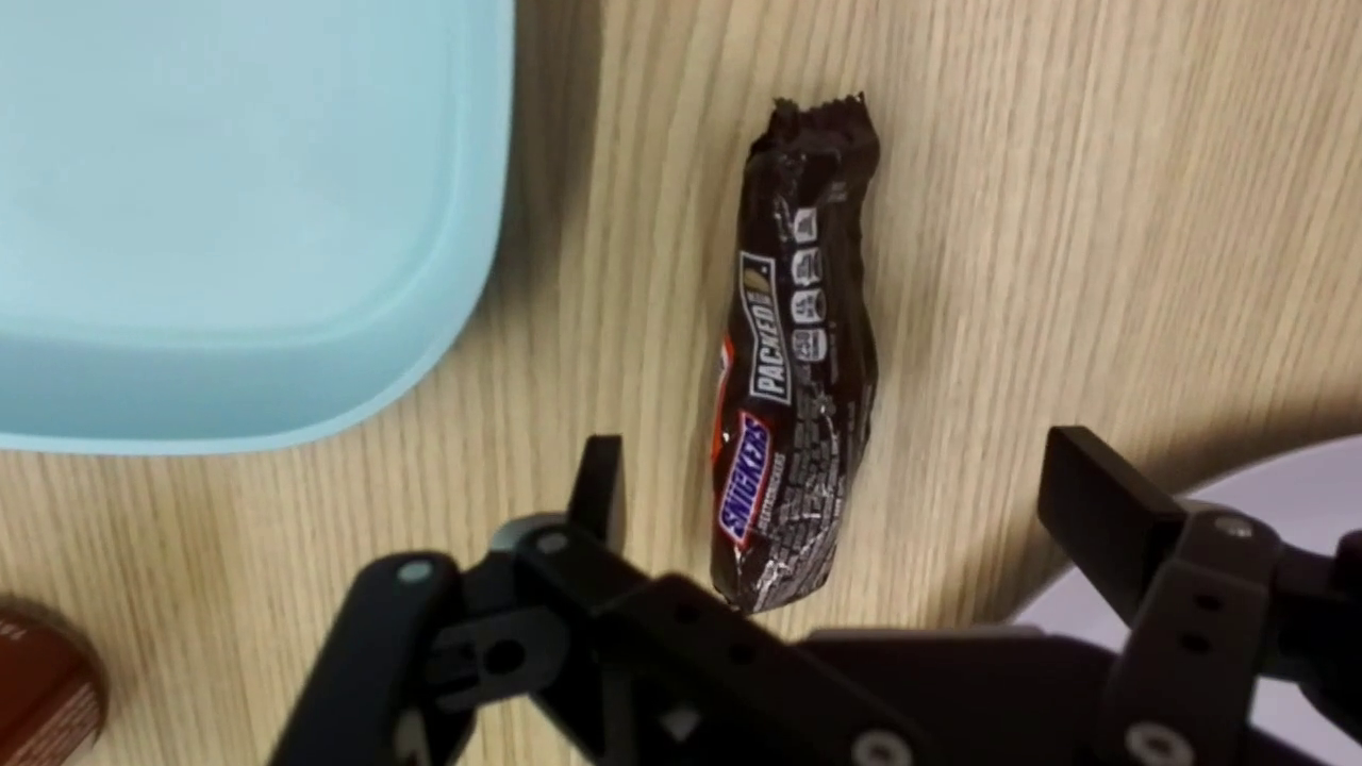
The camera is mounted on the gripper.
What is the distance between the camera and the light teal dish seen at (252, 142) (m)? 0.177 m
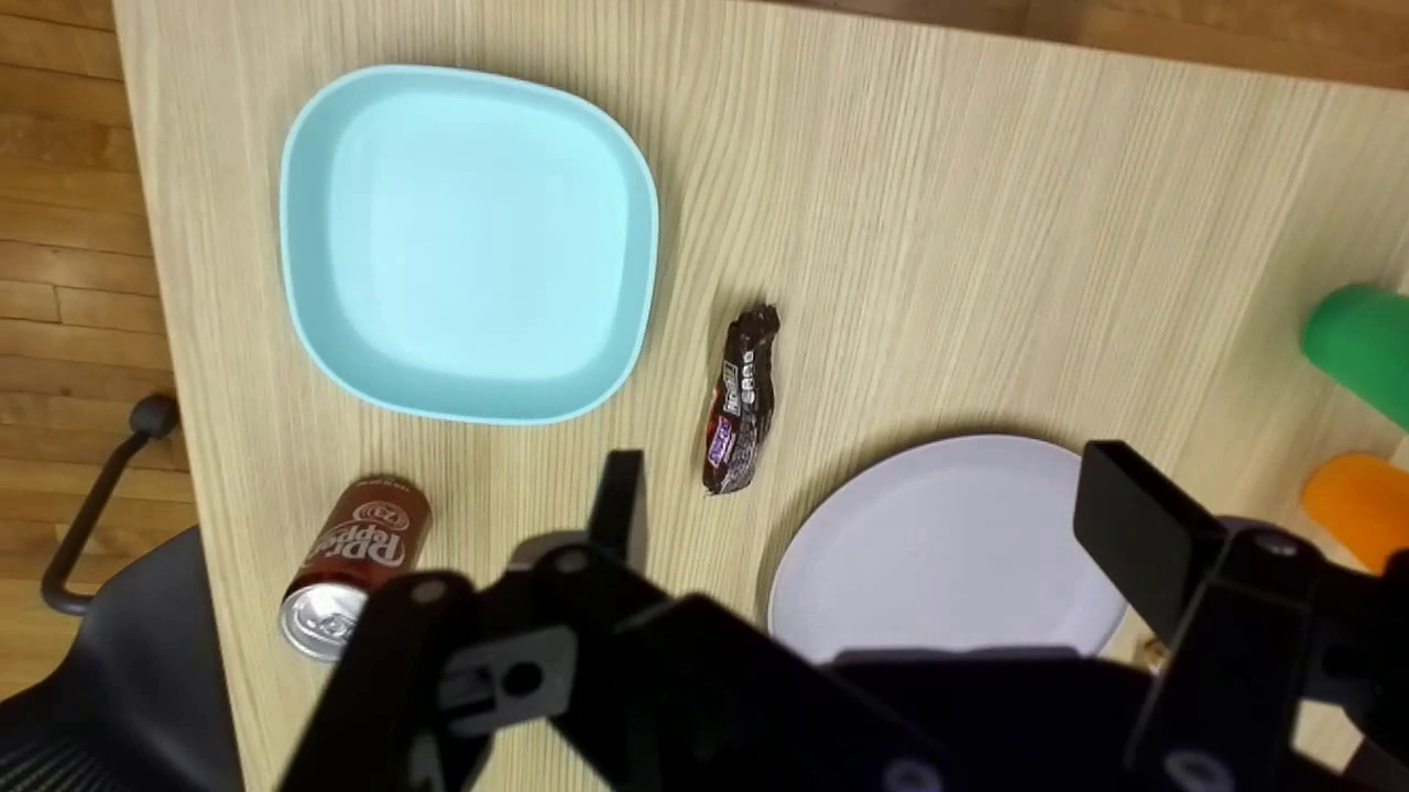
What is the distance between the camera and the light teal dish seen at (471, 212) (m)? 0.433 m
